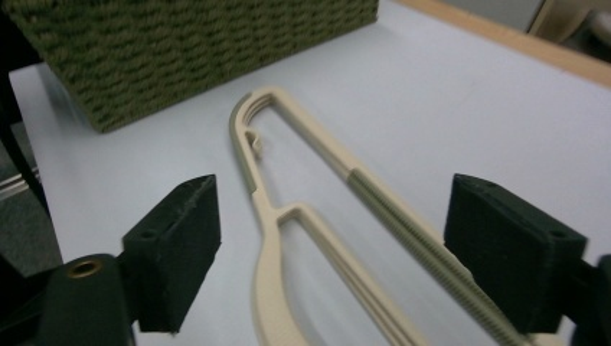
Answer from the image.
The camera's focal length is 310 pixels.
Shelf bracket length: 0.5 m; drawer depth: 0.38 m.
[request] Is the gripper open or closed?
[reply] The gripper is open.
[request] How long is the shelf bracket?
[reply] The shelf bracket is 0.5 m long.
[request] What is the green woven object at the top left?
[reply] Basket
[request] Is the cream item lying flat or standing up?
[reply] Lying flat
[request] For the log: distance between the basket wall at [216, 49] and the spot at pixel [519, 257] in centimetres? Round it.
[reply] Roughly 32 centimetres.
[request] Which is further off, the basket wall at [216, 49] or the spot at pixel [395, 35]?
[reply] The spot at pixel [395, 35], I'd say.
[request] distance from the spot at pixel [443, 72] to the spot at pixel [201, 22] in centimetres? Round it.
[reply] Approximately 26 centimetres.
